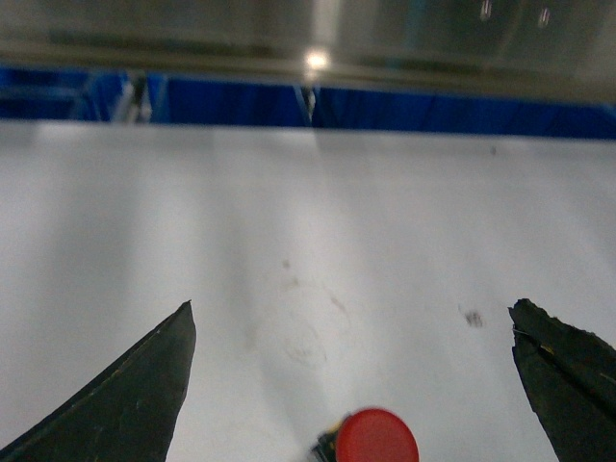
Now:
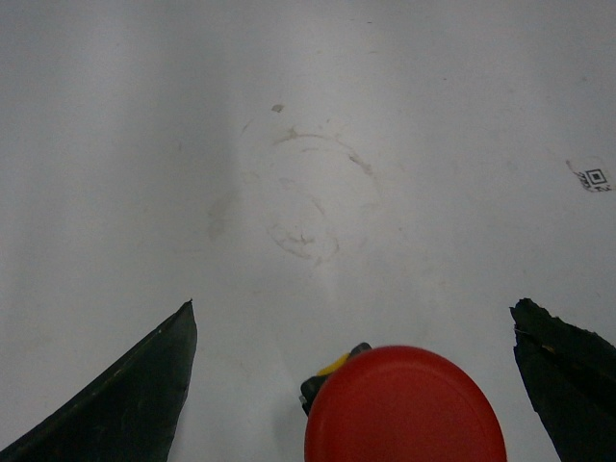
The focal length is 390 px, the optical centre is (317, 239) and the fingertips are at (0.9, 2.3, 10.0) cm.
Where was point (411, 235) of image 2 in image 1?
[370, 350]
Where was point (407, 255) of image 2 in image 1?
[368, 363]
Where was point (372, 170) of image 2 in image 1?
[345, 308]
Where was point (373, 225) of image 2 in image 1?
[347, 344]
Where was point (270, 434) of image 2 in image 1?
out of view
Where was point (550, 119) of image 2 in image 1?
[448, 281]
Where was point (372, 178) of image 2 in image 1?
[345, 313]
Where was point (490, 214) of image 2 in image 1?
[415, 338]
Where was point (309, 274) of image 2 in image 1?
[309, 374]
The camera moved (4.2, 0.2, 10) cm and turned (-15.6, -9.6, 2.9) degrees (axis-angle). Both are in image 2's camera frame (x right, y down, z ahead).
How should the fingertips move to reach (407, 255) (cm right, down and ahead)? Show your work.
Same point in image 1: (368, 363)
Lens distortion: small
Without the rotation = (368, 363) rotated by (15.6, 9.6, -2.9) degrees = (436, 251)
Parallax in x = 436 − 407 = 29 px
Pixels from centre = 436 − 317 = 119 px
Depth = (focal length × move right − pixels from centre × move ahead) ÷ parallax = (390 × 4.2 − 119 × 10) ÷ 29 = (1638 − 1190) ÷ 29 = 448 ÷ 29 = 15.4 cm
Right of the camera = (x − centre x) × depth ÷ focal length = (407 − 317) × 15.4 ÷ 390 = 3.6 cm
Down from the camera = (y − centre y) × depth ÷ focal length = (255 − 239) × 15.4 ÷ 390 = 0.6 cm
From the fingertips = (right, down, depth) − fingertips = (3.6, 0.6, 15.4) − (0.9, 2.3, 10.0) = (2.7, -1.7, 5.4) cm
Would the fingertips close on that exact spot? no
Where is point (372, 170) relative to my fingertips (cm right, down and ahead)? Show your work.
Same point in image 1: (345, 308)
Lens distortion: small
Without the rotation = (345, 308) rotated by (15.6, 9.6, -2.9) degrees = (413, 198)
Parallax in x = 413 − 372 = 41 px
Pixels from centre = 413 − 317 = 96 px
Depth = (focal length × move right − pixels from centre × move ahead) ÷ parallax = (390 × 4.2 − 96 × 10) ÷ 41 = (1638 − 960) ÷ 41 = 678 ÷ 41 = 16.5 cm
Right of the camera = (x − centre x) × depth ÷ focal length = (372 − 317) × 16.5 ÷ 390 = 2.3 cm
Down from the camera = (y − centre y) × depth ÷ focal length = (170 − 239) × 16.5 ÷ 390 = -2.9 cm
From the fingertips = (right, down, depth) − fingertips = (2.3, -2.9, 16.5) − (0.9, 2.3, 10.0) = (1.4, -5.2, 6.5) cm
Would the fingertips close on that exact spot? no
